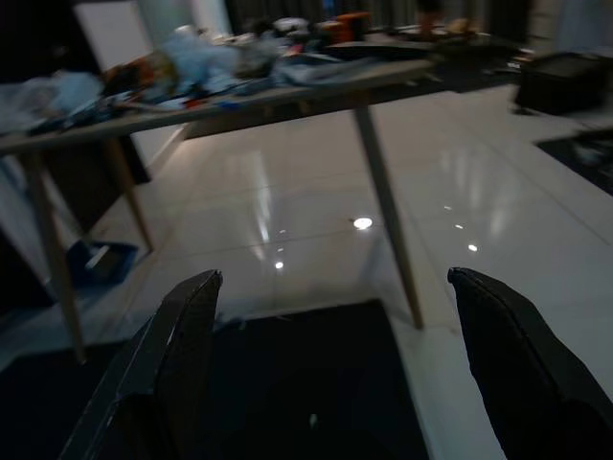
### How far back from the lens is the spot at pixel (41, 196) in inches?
41.2 inches.

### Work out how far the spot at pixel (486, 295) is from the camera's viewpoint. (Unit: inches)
3.5 inches.

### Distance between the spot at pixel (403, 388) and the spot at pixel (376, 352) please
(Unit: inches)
5.0 inches.

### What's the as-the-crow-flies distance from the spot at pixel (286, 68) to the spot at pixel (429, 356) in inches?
30.5 inches.

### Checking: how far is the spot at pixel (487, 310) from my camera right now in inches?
3.4 inches.

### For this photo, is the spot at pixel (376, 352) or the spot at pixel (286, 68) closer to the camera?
The spot at pixel (286, 68).

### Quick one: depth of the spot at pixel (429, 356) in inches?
39.0 inches.

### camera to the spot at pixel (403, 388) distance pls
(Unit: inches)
36.5 inches.

